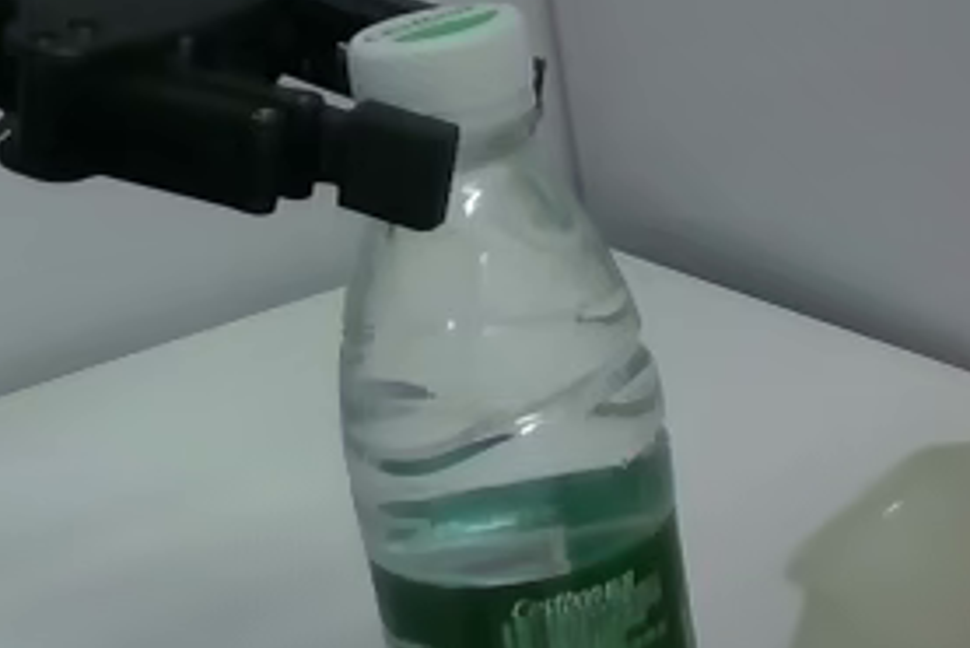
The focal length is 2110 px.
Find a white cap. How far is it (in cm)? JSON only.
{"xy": [453, 61], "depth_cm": 36.3}
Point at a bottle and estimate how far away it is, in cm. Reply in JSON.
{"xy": [499, 376], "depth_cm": 37.2}
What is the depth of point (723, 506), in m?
0.61
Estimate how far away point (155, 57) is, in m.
0.36
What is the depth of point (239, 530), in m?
0.67
